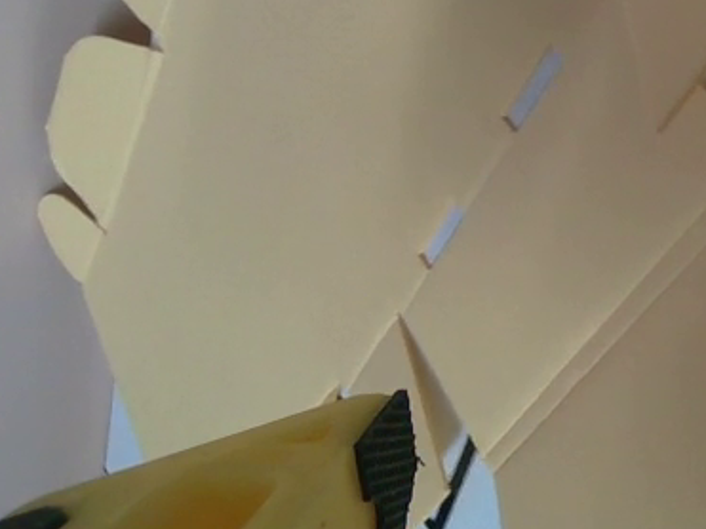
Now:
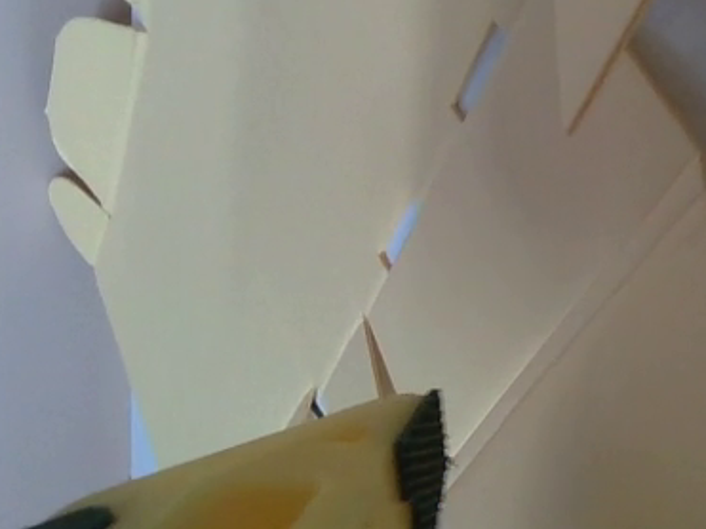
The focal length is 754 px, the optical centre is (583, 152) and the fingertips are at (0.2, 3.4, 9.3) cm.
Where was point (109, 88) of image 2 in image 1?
[118, 110]
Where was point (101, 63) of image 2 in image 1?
[111, 81]
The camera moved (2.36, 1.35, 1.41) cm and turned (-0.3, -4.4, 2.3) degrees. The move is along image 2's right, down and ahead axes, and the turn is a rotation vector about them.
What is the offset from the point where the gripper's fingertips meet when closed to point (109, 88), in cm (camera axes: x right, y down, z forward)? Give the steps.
In image 1: (118, 110)
Lens distortion: small
Without the rotation = (118, 110) rotated by (0.3, 4.4, -2.3) degrees = (193, 125)
Shift in x = 193 − 109 = 84 px
Pixels from centre = 193 − 583 = -390 px
Depth = (focal length × move right − pixels from centre × move ahead) ÷ shift = (754 × 2.36 − (-390) × 1.41) ÷ 84 = (1779.44 − (-549.9)) ÷ 84 = 2329.34 ÷ 84 = 27.7 cm
Right of the camera ≈ -17.6 cm
Down from the camera ≈ -2.4 cm
From the fingertips = (right, down, depth) − fingertips = (-17.6, -2.4, 27.7) − (0.2, 3.4, 9.3) = (-17.8, -5.8, 18.4) cm
If I closed now, would that point be between the fingertips? no
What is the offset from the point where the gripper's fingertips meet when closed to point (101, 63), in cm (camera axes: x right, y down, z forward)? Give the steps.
In image 1: (111, 81)
Lens distortion: small
Without the rotation = (111, 81) rotated by (0.3, 4.4, -2.3) degrees = (185, 97)
Shift in x = 185 − 101 = 84 px
Pixels from centre = 185 − 583 = -398 px
Depth = (focal length × move right − pixels from centre × move ahead) ÷ shift = (754 × 2.36 − (-398) × 1.41) ÷ 84 = (1779.44 − (-561.18)) ÷ 84 = 2340.62 ÷ 84 = 27.9 cm
Right of the camera ≈ -18.0 cm
Down from the camera ≈ -3.3 cm
From the fingertips = (right, down, depth) − fingertips = (-18.0, -3.3, 27.9) − (0.2, 3.4, 9.3) = (-18.2, -6.7, 18.6) cm
If I closed now, would that point be between the fingertips? no
